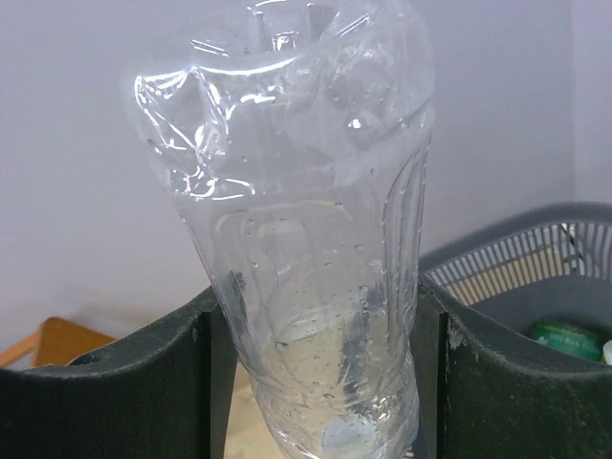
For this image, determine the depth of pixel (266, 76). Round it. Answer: ~13 cm
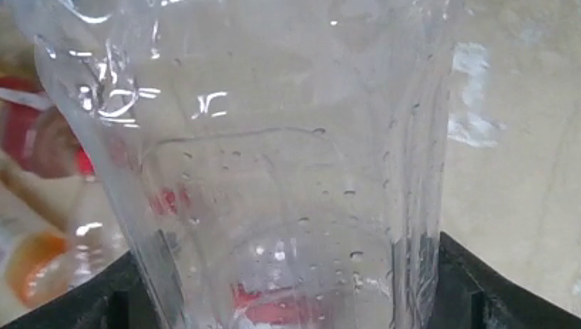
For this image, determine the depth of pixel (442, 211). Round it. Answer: ~36 cm
